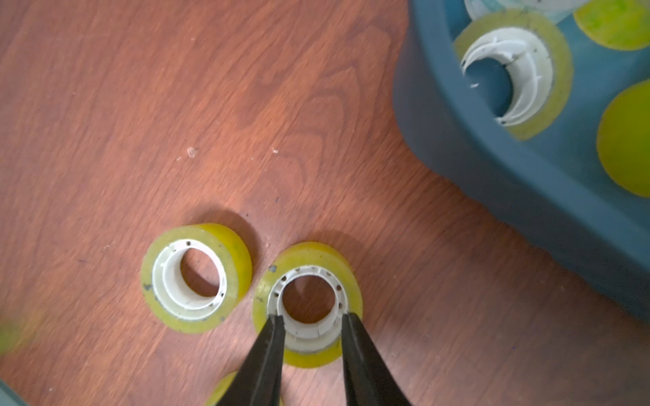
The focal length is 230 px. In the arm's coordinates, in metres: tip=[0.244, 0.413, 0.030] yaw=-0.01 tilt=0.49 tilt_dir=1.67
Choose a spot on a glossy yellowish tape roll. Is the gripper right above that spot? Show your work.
Glossy yellowish tape roll: at (515, 37)
Where the gripper would land: (320, 311)
Gap right in the image ≈ 0.080 m
Gap up in the image ≈ 0.113 m
Image right, in the arm's axes = (cos(yaw), sin(yaw)) = (cos(-0.01), sin(-0.01)) = (1.000, -0.010)
Image up, in the arm's axes = (-sin(yaw), cos(yaw)) = (0.010, 1.000)
Move = gap right × image right + gap up × image up = 0.080 × (1.000, -0.010) + 0.113 × (0.010, 1.000) = (0.081, 0.112) m
New position = tip + move = (0.244, 0.413) + (0.081, 0.112) = (0.325, 0.525) m
Distance to move = √(0.081² + 0.112²) = 0.138 m
Lined up (within 0.02 m)? 0.138 ≥ 0.02, so no
